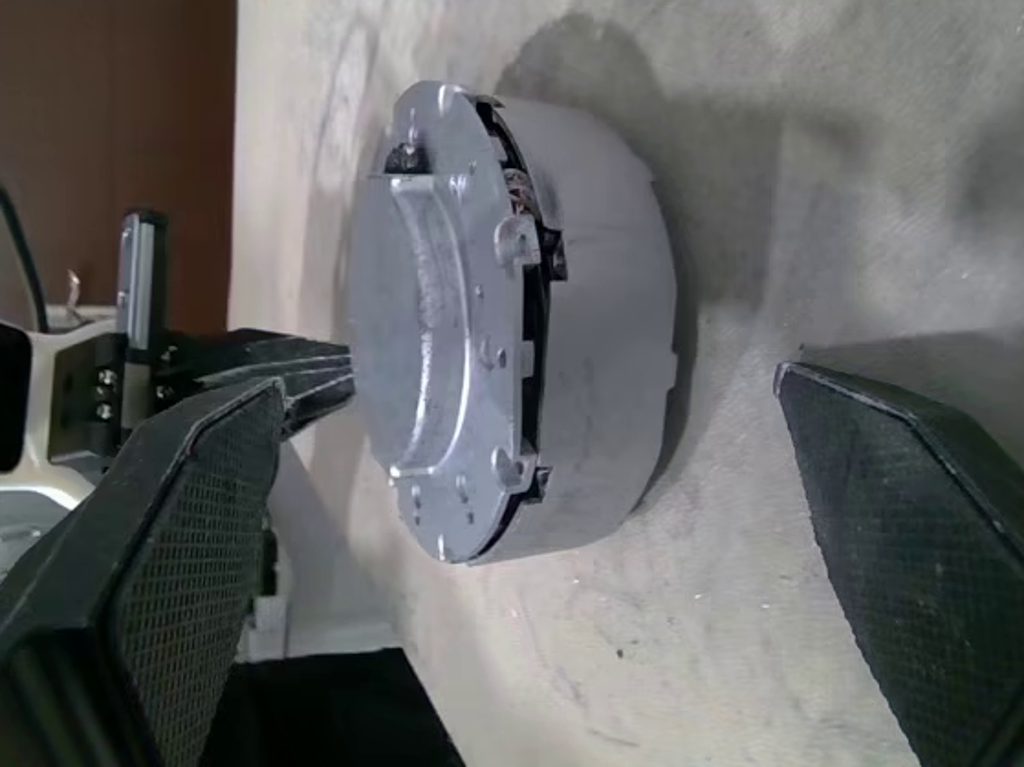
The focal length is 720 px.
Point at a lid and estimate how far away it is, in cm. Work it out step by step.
Pixel: (422, 330)
Edge pixels: (434, 553), (450, 84)
Span in the image = √((450 - 434)² + (553 - 84)²) = 469 px
True span ≈ 8.1 cm
Distance = focal length × true span / span in the image = 720 × 8.1 / 469 = 12.4 cm
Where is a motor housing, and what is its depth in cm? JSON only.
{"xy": [605, 348], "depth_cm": 10.4}
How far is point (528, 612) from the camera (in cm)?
16.8
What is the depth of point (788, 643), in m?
0.100
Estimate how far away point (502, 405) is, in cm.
10.2
